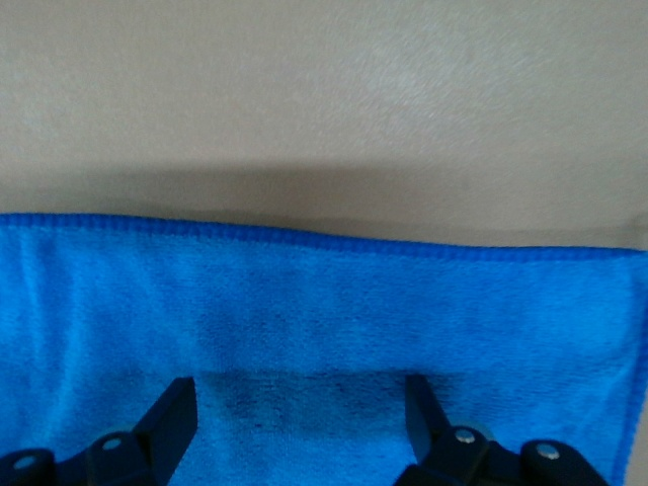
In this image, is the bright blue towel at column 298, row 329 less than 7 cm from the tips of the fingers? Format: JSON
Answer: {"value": true}
